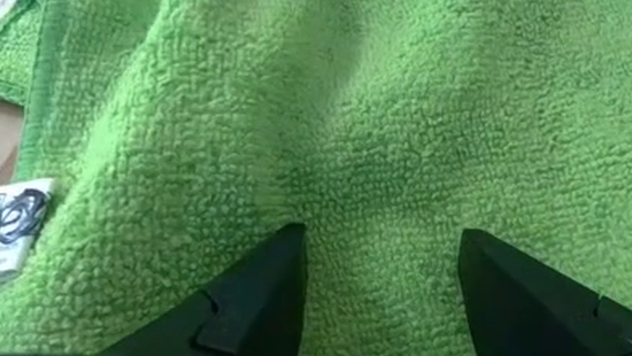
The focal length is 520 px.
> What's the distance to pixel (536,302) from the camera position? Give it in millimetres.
72 mm
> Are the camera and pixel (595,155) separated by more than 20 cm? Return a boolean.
false
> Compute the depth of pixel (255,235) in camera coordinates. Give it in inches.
4.4 in
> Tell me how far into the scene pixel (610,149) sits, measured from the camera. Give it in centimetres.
12.6 cm
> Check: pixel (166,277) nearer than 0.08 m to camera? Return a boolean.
false
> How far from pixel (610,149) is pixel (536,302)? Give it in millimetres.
73 mm
